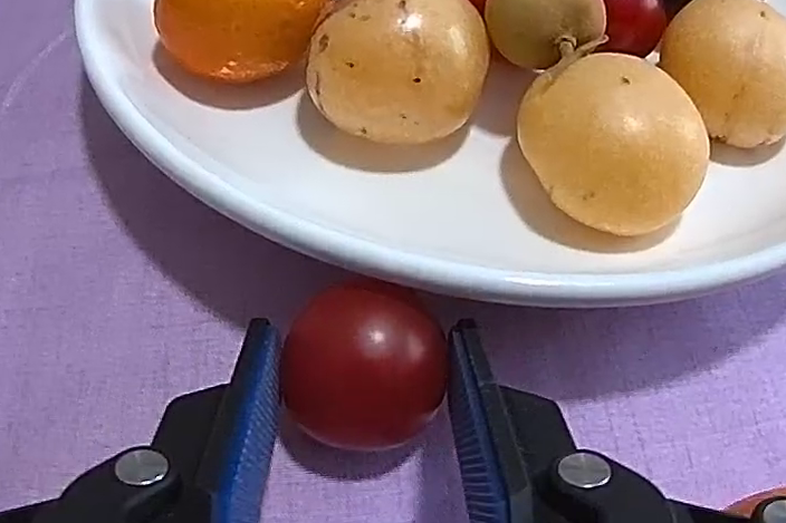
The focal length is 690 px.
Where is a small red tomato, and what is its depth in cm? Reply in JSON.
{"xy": [364, 359], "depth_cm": 11.1}
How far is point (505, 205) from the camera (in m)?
0.158
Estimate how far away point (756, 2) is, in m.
0.161
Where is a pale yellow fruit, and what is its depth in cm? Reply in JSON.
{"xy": [737, 57], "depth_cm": 15.4}
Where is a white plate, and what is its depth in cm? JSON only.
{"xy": [451, 218], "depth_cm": 15.4}
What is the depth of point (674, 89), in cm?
14.1
